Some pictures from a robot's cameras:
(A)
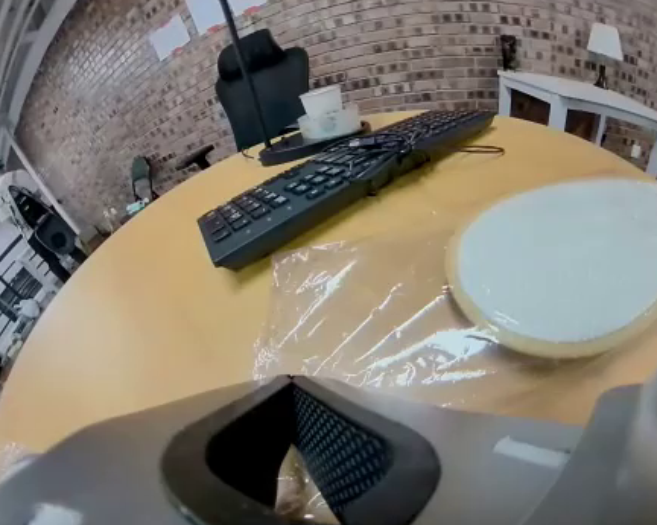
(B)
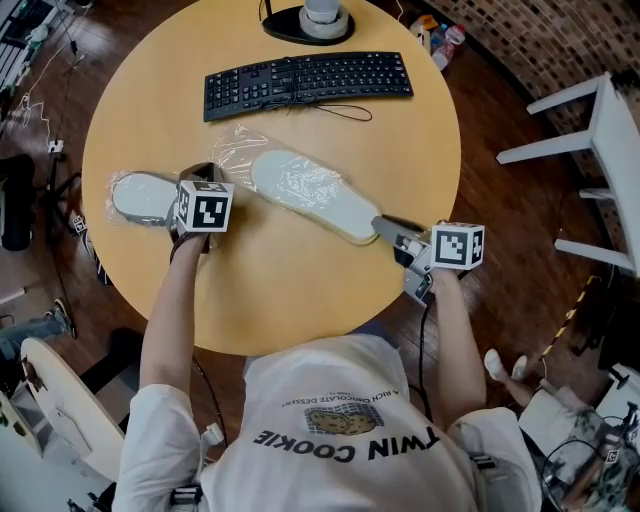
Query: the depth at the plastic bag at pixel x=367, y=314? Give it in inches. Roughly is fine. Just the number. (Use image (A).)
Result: 5
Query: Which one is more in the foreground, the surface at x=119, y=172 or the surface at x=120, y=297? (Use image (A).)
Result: surface at x=120, y=297
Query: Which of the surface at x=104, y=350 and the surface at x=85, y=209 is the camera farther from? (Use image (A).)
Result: surface at x=85, y=209
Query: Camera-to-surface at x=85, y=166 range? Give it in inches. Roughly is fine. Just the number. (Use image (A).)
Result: 66
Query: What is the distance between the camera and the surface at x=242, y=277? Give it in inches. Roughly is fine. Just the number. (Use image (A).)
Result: 7
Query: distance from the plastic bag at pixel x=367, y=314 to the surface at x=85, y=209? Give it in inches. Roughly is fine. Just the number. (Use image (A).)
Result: 163
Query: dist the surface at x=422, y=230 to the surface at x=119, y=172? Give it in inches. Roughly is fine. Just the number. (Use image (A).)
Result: 113
